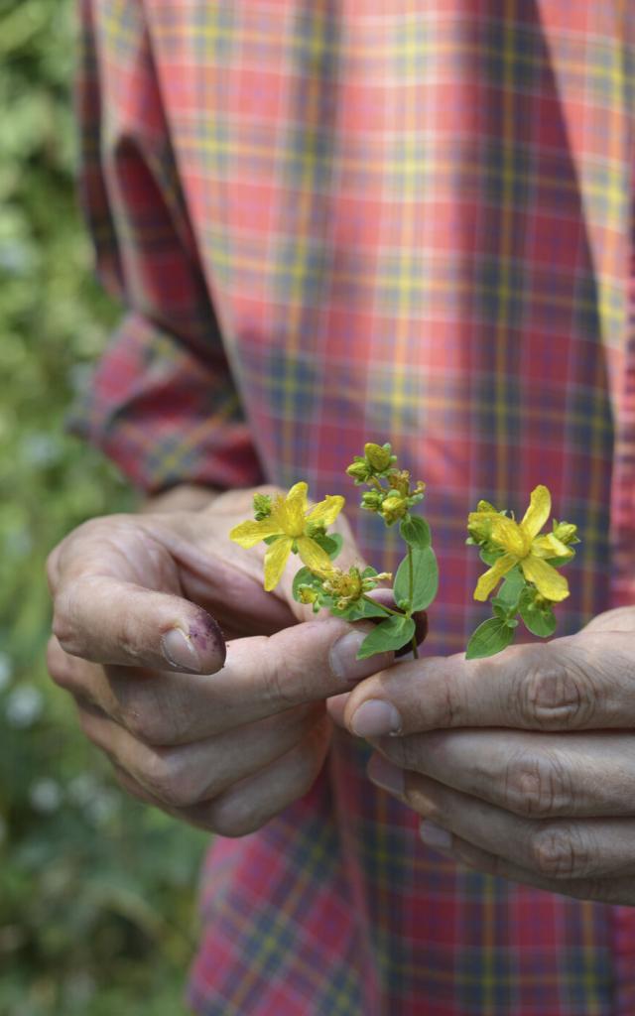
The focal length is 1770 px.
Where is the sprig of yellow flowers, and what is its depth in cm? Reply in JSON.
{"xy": [419, 562], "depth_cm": 43.7}
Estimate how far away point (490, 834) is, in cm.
45.4
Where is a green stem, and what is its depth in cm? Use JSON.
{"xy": [412, 595], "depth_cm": 43.4}
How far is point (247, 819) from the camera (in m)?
0.483
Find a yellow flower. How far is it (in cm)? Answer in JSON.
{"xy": [524, 549], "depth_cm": 41.5}
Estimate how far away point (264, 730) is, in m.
0.468
